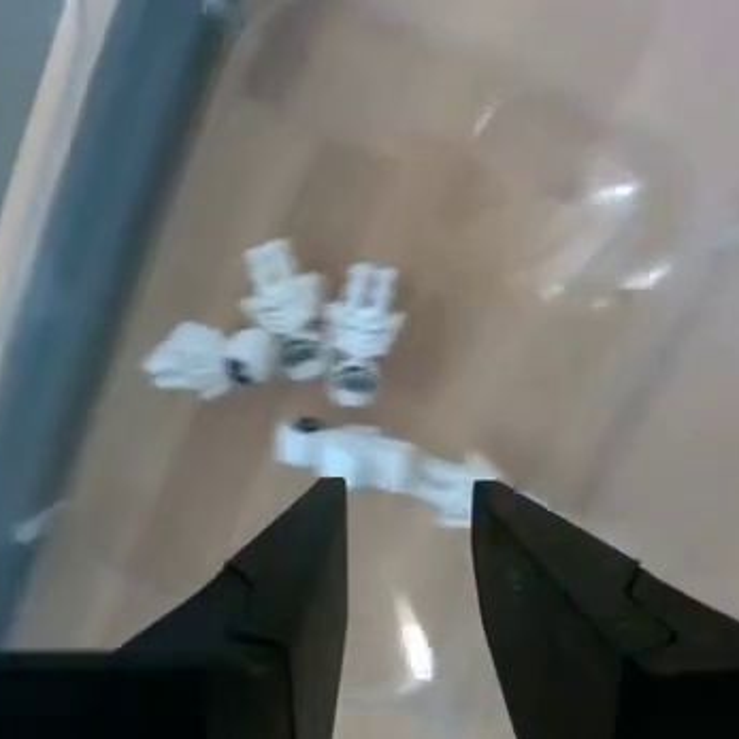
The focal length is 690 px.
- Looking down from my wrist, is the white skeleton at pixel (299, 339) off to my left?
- yes
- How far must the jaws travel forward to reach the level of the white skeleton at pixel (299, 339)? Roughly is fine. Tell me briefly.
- I'd say 7 cm.
